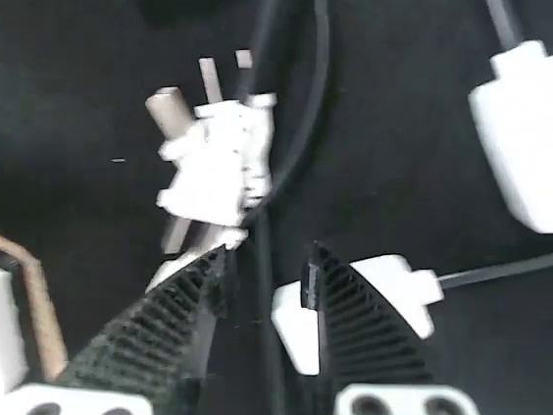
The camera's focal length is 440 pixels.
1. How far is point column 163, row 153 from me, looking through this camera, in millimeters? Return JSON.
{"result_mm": 163}
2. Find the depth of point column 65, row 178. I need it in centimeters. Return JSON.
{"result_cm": 16.9}
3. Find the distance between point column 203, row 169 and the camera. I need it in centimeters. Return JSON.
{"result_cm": 14.8}
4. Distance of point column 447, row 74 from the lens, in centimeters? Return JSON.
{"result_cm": 14.7}
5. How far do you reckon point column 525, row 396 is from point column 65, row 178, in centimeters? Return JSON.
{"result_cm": 19.8}
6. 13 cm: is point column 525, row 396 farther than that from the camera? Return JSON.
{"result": true}
